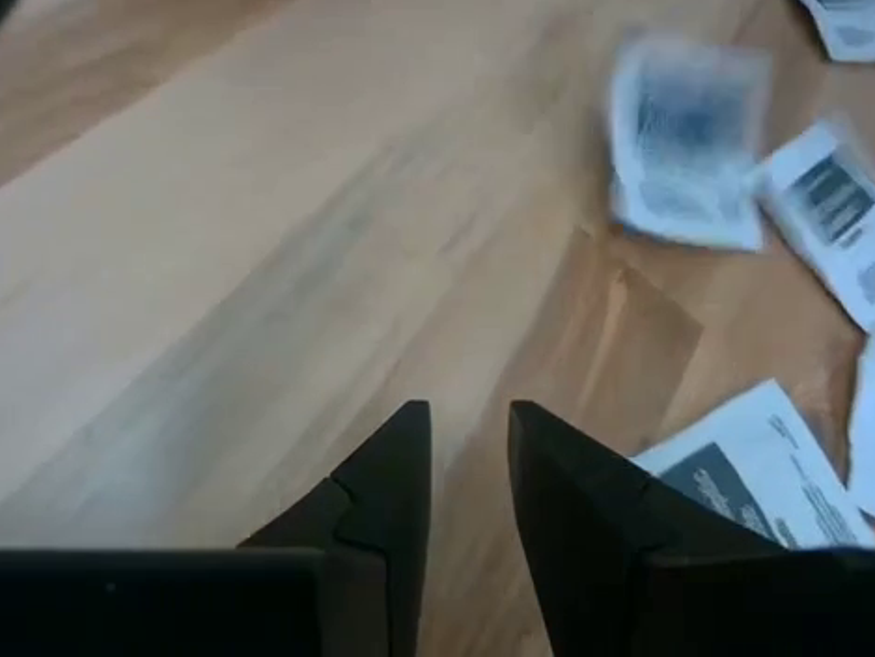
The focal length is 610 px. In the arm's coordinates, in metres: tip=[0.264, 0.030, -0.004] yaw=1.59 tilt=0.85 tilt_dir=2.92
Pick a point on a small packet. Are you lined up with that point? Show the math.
Small packet: at (844, 226)
Going straight down, the gripper lands at: (458, 445)
Error right in the picture: about 0.122 m
Error up in the picture: about 0.074 m
Picture right, in the arm's axes = (cos(yaw), sin(yaw)) = (cos(1.59), sin(1.59)) = (-0.019, 1.000)
Picture up, in the arm's axes = (-sin(yaw), cos(yaw)) = (-1.000, -0.019)
Move = error right * picture right + error up * picture up = 0.122 * (-0.019, 1.000) + 0.074 * (-1.000, -0.019) = (-0.076, 0.121) m
Goal = tip + move = (0.264, 0.030) + (-0.076, 0.121) = (0.188, 0.151) m
Length of the move = sqrt((-0.076)^2 + 0.121^2) = 0.143 m
Lined up (within 0.02 m)? 0.143 >= 0.02, so no
